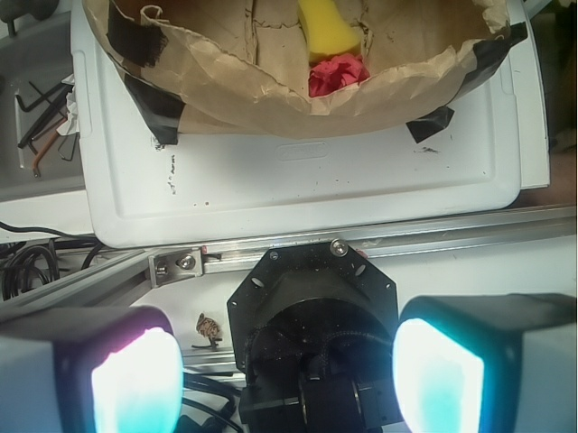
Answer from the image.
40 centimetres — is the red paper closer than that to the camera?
Yes.
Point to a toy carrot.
Not in this picture.
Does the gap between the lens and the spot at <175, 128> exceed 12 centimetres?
Yes.
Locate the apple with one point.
Not in frame.
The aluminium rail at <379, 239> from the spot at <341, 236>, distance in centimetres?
3.6 centimetres.
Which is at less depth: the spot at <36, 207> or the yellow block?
The yellow block.
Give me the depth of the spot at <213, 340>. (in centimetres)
33.5 centimetres.
